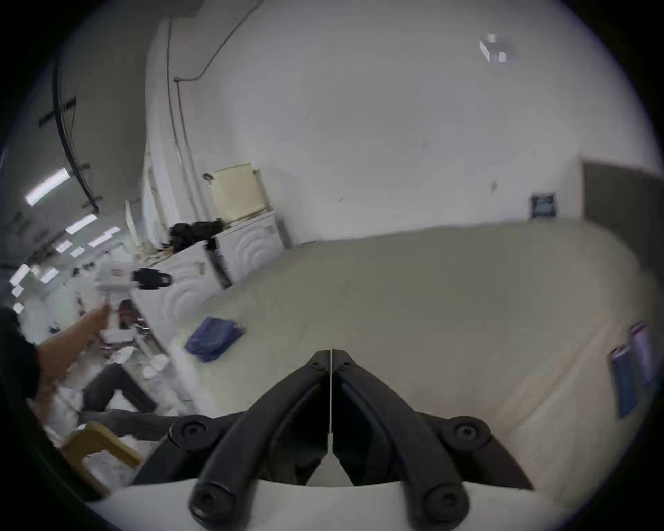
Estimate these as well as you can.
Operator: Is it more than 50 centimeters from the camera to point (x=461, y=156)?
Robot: yes
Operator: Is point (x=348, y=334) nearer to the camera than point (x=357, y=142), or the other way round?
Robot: point (x=348, y=334)
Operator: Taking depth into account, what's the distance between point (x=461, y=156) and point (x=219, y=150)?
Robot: 232.7 centimeters
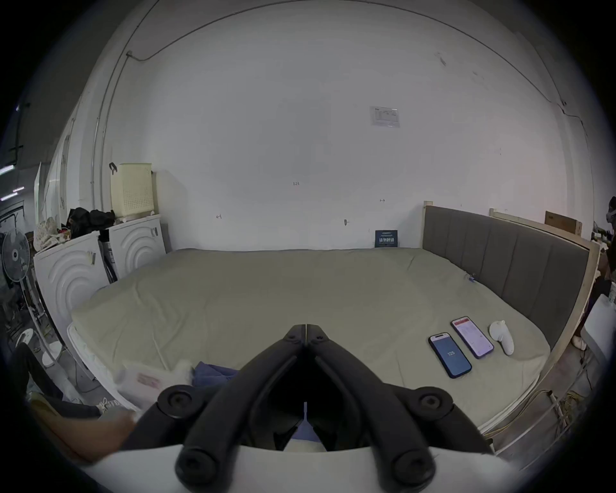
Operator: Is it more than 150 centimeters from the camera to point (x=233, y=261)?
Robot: no
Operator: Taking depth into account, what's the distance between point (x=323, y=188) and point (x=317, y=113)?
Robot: 56.7 centimeters
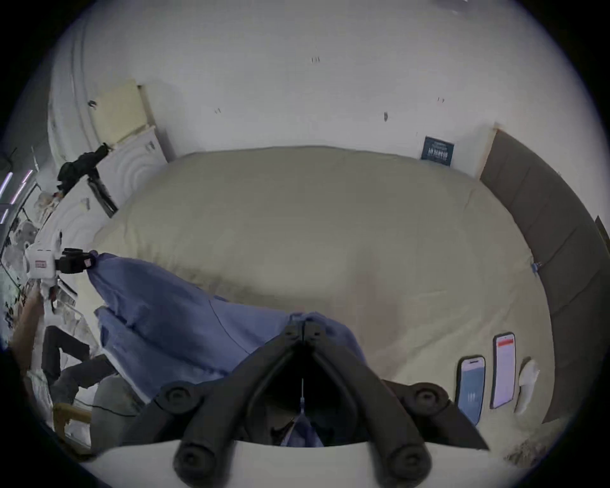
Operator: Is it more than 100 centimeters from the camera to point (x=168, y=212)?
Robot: no
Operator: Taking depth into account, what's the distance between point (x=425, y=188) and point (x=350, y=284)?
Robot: 49.2 centimeters
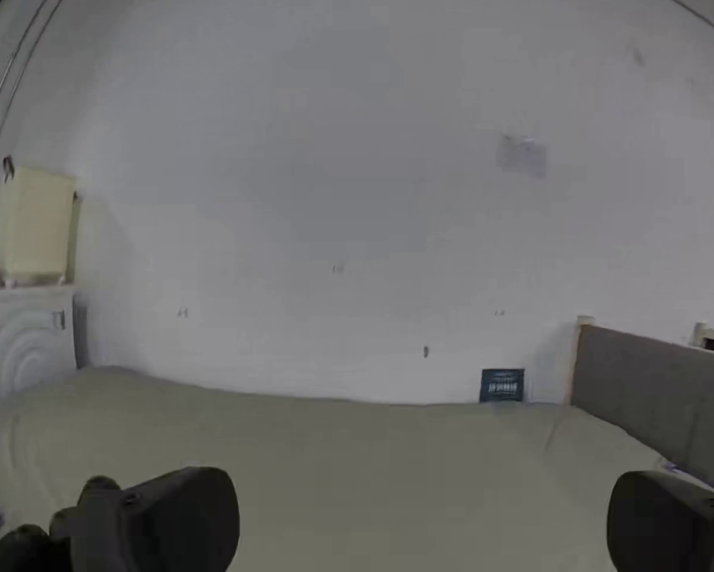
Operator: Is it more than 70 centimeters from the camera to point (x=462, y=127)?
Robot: yes
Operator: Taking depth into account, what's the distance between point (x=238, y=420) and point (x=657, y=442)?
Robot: 115.5 centimeters
